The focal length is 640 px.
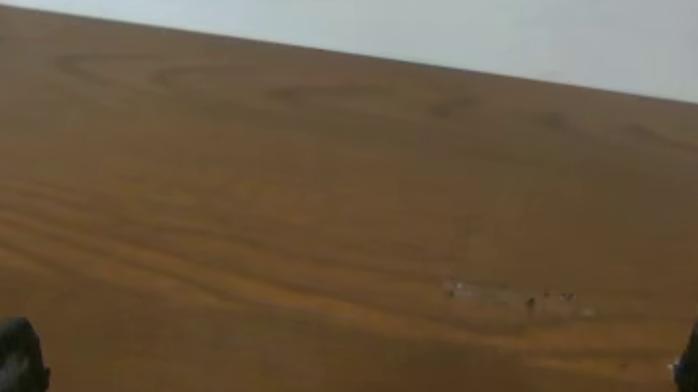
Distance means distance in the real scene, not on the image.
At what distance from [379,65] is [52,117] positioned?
288 millimetres

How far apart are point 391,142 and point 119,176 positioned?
0.645 feet

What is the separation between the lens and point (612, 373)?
32.2 cm

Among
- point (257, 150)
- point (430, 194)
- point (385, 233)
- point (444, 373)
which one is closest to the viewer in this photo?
point (444, 373)

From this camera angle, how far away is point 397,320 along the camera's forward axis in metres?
0.341

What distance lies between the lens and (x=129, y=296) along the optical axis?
13.37 inches

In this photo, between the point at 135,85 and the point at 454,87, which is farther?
the point at 454,87

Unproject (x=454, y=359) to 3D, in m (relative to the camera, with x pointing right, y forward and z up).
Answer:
(0.052, 0.321, -0.080)

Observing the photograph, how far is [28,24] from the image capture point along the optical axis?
61.8 centimetres

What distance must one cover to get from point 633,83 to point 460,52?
16.3 cm

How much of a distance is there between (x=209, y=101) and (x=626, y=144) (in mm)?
337

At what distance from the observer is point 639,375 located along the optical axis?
0.322m

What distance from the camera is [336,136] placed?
48.8 centimetres

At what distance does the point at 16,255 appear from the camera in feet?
1.175

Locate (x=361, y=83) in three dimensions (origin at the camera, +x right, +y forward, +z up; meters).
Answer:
(0.012, 0.566, 0.101)

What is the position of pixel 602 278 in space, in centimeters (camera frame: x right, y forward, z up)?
(14.9, 37.9, -4.8)

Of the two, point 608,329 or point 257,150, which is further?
point 257,150

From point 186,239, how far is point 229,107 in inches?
6.52

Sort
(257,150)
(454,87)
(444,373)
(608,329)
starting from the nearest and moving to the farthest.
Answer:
1. (444,373)
2. (608,329)
3. (257,150)
4. (454,87)

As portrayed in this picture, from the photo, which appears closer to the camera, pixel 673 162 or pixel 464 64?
pixel 673 162

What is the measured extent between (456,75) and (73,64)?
1.133ft

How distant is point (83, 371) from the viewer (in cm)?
30.0

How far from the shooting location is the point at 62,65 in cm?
55.1
